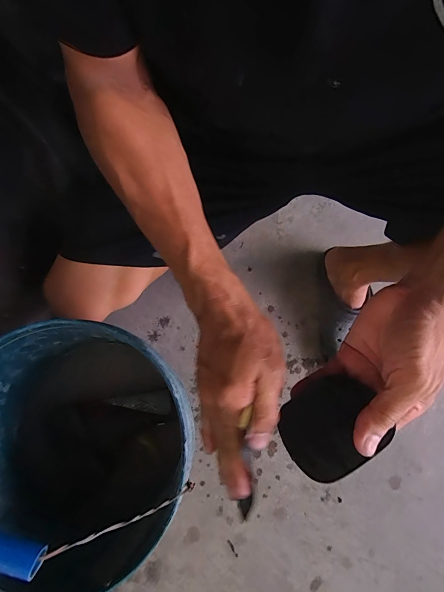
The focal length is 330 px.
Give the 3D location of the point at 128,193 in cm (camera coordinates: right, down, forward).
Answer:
(-8.5, -9.2, 29.6)

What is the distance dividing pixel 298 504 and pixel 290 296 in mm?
430

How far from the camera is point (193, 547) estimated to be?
0.646 m

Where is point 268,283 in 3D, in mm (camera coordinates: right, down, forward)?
(107, -30, 758)

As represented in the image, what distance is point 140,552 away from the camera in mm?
373

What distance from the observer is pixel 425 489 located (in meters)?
0.660

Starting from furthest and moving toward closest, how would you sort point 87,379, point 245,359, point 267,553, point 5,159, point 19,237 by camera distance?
1. point 267,553
2. point 87,379
3. point 19,237
4. point 5,159
5. point 245,359

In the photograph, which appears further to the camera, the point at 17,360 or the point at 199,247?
the point at 17,360

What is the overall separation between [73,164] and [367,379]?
545 mm

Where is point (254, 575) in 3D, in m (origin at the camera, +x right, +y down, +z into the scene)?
(0.063, 0.547, 0.642)

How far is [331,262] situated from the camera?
69.3 centimetres

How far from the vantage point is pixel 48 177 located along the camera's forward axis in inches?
20.52

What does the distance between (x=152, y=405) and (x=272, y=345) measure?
0.347 metres

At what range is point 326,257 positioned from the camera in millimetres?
714

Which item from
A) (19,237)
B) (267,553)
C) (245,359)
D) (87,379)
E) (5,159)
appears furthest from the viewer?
(267,553)

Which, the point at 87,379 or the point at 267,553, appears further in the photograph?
the point at 267,553

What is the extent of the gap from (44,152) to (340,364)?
0.517m

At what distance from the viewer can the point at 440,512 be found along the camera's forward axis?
25.74 inches

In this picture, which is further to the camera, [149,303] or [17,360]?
[149,303]

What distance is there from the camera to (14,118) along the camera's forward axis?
449mm

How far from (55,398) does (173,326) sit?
10.48 inches

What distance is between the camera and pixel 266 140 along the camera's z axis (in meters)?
0.340

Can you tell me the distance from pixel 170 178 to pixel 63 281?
0.284 m
